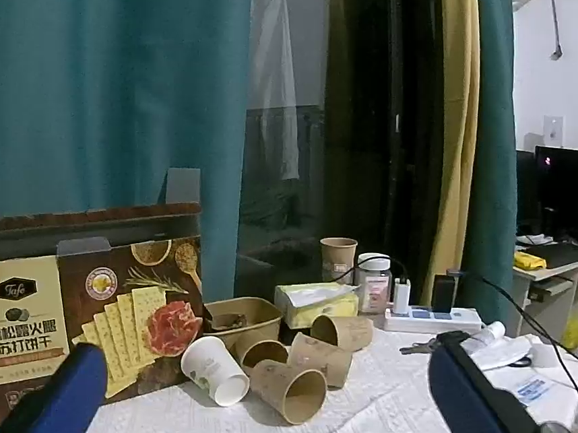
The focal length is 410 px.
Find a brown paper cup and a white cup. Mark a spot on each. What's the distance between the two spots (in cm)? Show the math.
Brown paper cup: pixel (351, 334), depth ~ 63.7 cm
White cup: pixel (209, 364), depth ~ 52.9 cm
Gap in the image plane ~ 21.2 cm
Depth gap = 63.7 - 52.9 = 10.8 cm
Straight-line distance = sqrt(gap in the image plane**2 + depth gap**2) = sqrt(21.2**2 + 10.8**2) = 23.8 cm
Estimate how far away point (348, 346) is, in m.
0.631
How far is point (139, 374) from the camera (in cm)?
52.4
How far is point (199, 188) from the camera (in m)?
0.634
